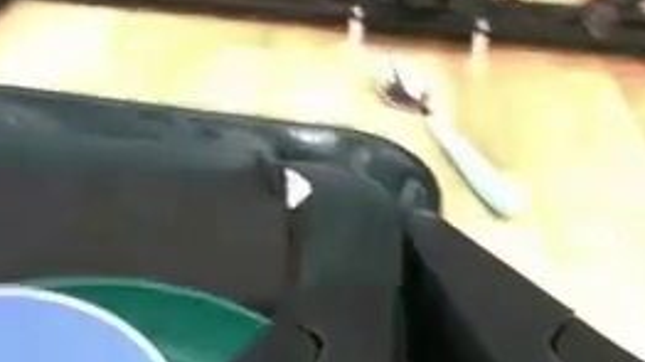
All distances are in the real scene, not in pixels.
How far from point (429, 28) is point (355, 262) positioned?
2.061 ft

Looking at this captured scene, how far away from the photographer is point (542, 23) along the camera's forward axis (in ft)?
2.30

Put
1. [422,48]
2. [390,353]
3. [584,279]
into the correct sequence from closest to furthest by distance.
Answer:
[390,353], [584,279], [422,48]

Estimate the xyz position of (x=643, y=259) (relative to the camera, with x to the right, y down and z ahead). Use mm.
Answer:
(186, 45, 471)

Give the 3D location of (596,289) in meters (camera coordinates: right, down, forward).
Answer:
(0.150, 0.058, 0.445)

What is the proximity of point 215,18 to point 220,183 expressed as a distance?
10.16 inches

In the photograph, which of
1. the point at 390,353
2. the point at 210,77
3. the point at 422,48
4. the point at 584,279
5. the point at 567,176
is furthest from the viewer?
the point at 422,48

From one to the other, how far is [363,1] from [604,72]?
0.22 metres

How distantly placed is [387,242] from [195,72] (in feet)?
1.77

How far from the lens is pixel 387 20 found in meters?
0.69

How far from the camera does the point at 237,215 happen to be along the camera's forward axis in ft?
1.53

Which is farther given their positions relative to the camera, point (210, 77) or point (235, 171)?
point (210, 77)

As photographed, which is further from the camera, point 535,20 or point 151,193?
point 535,20

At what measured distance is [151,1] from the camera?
70.8 centimetres

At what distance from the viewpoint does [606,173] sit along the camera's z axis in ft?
1.78

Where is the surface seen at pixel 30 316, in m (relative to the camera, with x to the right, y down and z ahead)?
(-0.104, 0.048, 0.285)

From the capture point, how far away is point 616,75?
2.215ft

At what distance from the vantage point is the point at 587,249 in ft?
1.55

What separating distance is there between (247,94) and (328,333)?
0.53 m

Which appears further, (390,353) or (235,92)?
(235,92)

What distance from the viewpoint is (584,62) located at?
0.69 metres

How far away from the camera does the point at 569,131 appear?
0.59 meters

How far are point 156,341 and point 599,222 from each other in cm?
28.5
